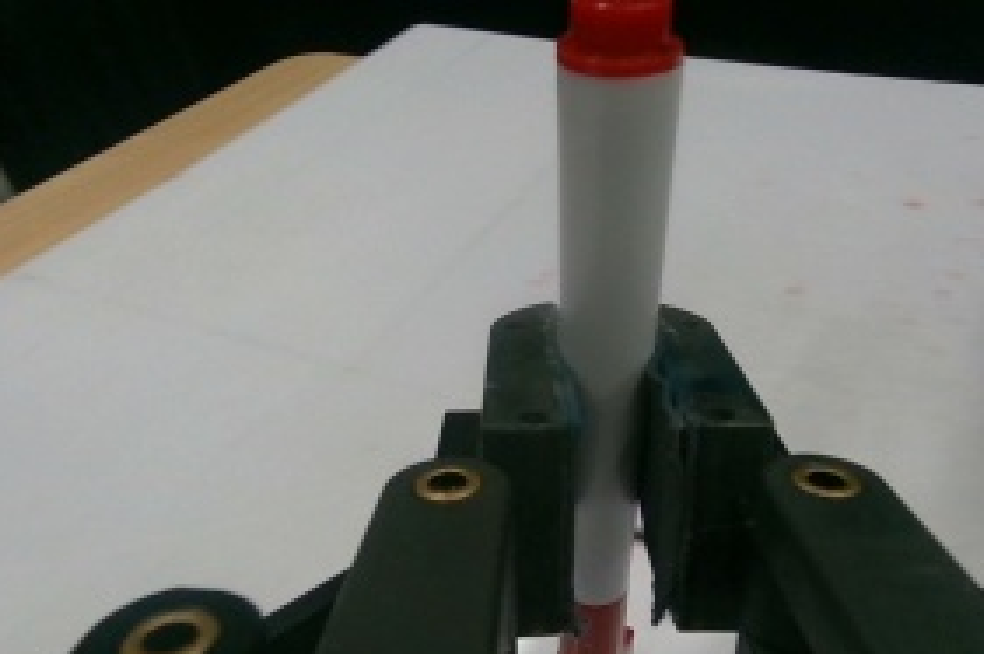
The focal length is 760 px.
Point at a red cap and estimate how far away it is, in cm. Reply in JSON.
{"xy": [618, 43], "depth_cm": 6.9}
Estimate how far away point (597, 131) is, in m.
0.073
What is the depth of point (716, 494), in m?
0.081
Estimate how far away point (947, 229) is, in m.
0.268
